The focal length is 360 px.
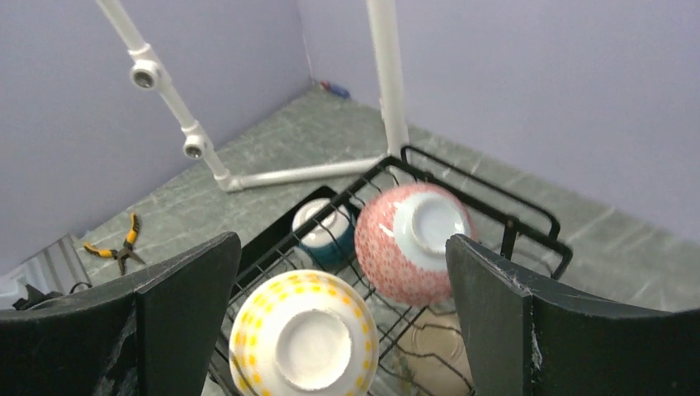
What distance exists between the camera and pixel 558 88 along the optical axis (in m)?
0.554

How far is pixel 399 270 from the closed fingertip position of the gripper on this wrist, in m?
0.156

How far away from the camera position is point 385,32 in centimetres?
34.7

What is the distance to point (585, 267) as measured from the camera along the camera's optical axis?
21.14 inches

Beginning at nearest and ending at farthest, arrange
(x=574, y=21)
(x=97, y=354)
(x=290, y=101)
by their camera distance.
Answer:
1. (x=97, y=354)
2. (x=574, y=21)
3. (x=290, y=101)

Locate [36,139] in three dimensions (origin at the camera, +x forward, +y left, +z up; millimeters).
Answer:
(653, 590, 106)

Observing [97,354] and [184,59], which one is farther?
[184,59]

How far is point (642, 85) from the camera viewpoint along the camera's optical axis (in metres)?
0.468

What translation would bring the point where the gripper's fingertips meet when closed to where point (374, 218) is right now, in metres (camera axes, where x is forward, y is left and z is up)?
(0.164, -0.021, 0.000)

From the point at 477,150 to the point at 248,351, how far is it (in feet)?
2.058

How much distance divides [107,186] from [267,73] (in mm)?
461

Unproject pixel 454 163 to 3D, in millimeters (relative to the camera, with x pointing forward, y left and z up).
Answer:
(731, -200, 66)

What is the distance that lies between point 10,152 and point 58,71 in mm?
169

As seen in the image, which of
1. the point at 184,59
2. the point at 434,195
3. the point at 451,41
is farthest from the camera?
the point at 184,59

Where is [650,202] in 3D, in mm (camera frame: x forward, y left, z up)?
(550, -458, -10)

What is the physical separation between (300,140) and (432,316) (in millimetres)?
561

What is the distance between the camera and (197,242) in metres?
0.699

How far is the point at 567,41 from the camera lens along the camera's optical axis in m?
0.504

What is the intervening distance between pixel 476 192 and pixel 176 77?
2.222 ft

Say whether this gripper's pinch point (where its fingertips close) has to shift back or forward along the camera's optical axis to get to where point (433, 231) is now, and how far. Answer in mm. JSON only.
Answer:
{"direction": "forward", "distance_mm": 143}

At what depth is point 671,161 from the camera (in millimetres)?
498

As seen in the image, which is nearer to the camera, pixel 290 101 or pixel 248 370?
pixel 248 370

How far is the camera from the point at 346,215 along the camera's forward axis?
1.877 ft

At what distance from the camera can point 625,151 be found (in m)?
0.535

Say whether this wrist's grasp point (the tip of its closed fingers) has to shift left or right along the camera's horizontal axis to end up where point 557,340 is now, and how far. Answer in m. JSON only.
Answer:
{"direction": "right", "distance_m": 0.044}

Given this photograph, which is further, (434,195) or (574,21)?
(574,21)

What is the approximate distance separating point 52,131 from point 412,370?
756 millimetres
